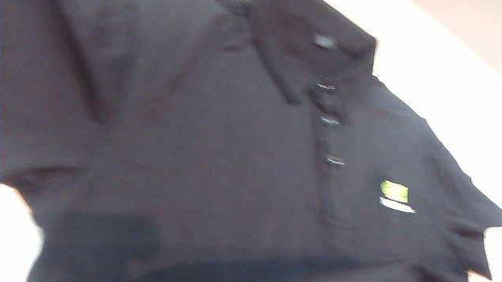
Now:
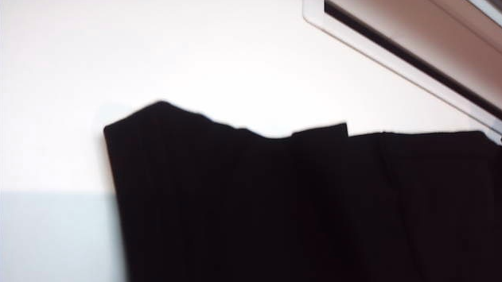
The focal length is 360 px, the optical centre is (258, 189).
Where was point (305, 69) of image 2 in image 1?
out of view
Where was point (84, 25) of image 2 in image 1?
out of view
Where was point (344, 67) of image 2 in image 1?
out of view
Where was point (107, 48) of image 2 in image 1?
out of view
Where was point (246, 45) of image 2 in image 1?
out of view
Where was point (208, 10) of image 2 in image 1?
out of view
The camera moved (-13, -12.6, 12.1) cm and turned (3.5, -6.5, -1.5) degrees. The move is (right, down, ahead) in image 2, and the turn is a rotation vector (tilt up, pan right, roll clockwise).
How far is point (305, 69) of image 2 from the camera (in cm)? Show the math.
Same point in image 1: out of view, so can't triangulate
Estimated depth ~ 18.0 cm
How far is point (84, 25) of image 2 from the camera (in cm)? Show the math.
Same point in image 1: out of view, so can't triangulate
Estimated depth ~ 12.8 cm
